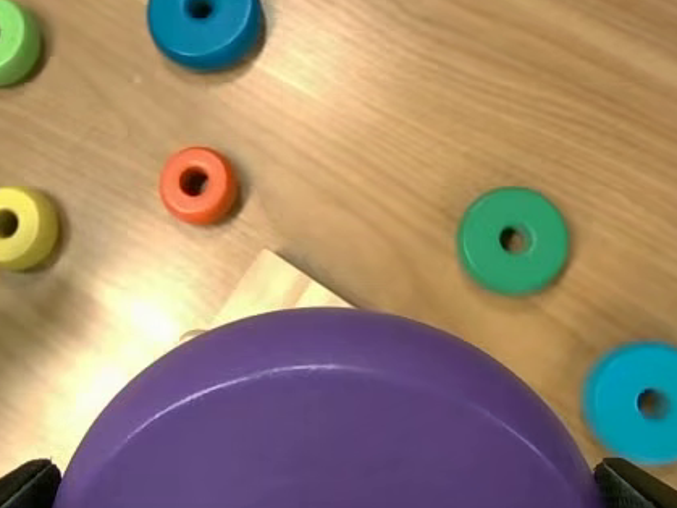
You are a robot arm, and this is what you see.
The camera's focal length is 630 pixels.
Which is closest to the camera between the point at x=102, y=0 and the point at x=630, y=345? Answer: The point at x=630, y=345
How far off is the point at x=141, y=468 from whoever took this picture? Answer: Approximately 7.4 cm
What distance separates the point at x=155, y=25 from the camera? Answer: Approximately 36.1 cm
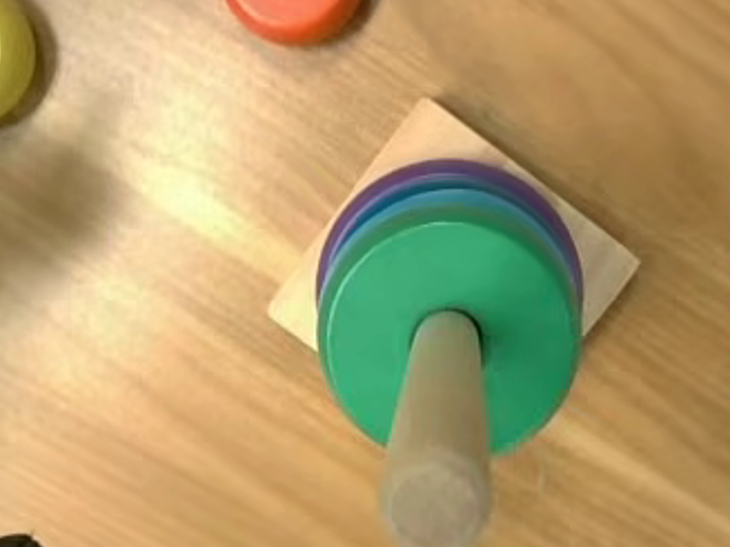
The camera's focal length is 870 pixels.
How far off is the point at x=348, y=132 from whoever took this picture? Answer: Approximately 28.0 cm
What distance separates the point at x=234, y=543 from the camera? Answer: Approximately 30.8 cm
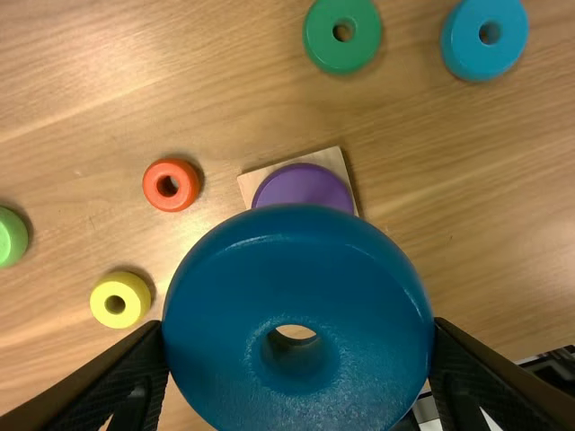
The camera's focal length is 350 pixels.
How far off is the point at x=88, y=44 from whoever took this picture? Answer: Approximately 27.0 cm
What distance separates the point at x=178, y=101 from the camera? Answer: Approximately 28.0 cm
